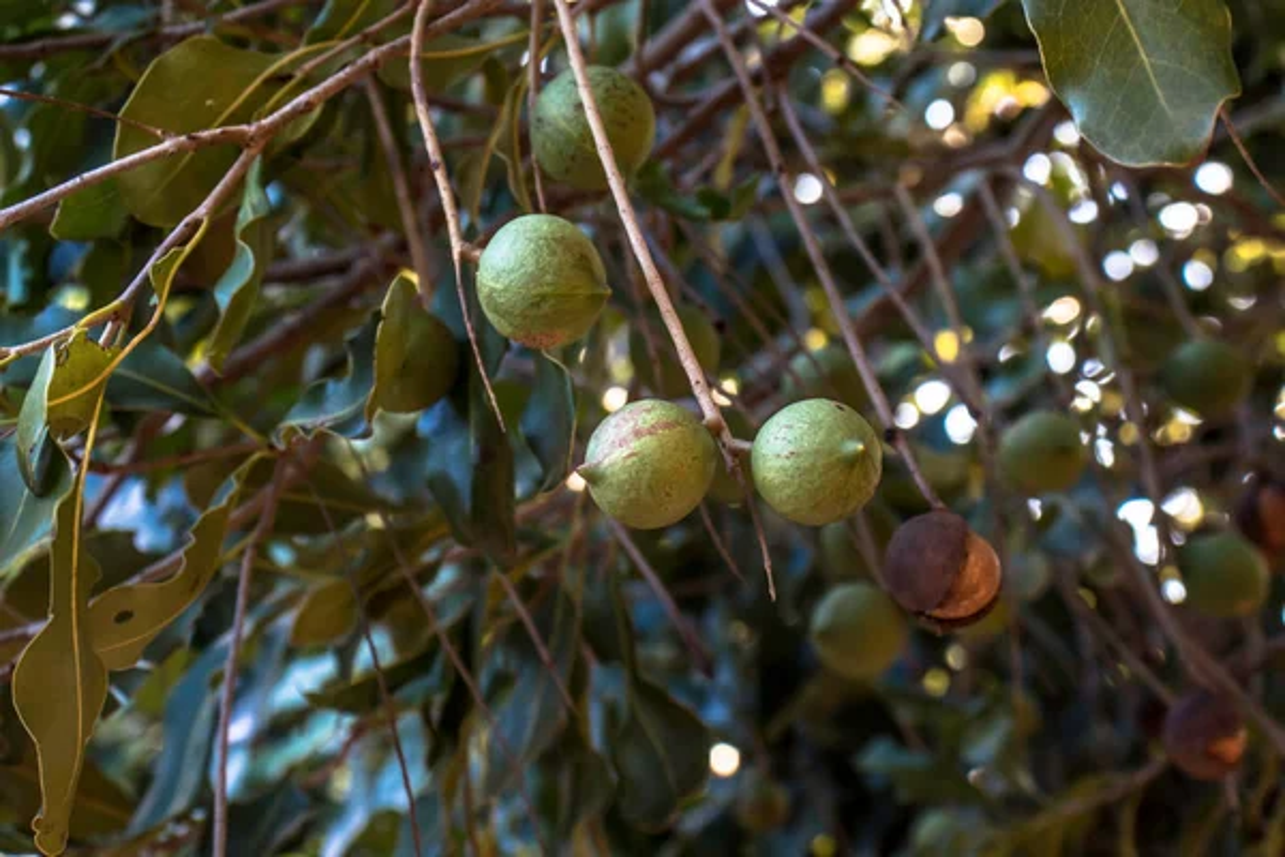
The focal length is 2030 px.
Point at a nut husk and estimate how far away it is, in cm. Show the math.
Pixel: (943, 570)
Opposite edges: (898, 530), (988, 611)
Size in the image = √((988 - 898)² + (611 - 530)²) = 121 px
Real size ≈ 3.1 cm
Depth = focal length × real size / size in the image = 2030 × 3.1 / 121 = 52.0 cm
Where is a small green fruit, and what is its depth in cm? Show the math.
Pixel: (649, 463)
Opposite edges: (594, 495), (707, 431)
Size in the image = √((707 - 594)² + (495 - 431)²) = 130 px
Real size ≈ 2.9 cm
Depth = focal length × real size / size in the image = 2030 × 2.9 / 130 = 45.3 cm
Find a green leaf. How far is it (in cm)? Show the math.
Pixel: (243, 268)
Opposite edges: (219, 371), (262, 159)
Size in the image = √((262 - 219)² + (371 - 159)²) = 216 px
Real size ≈ 6.0 cm
Depth = focal length × real size / size in the image = 2030 × 6.0 / 216 = 56.4 cm
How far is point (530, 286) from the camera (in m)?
0.473
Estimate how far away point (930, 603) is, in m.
0.517
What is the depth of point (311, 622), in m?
0.673
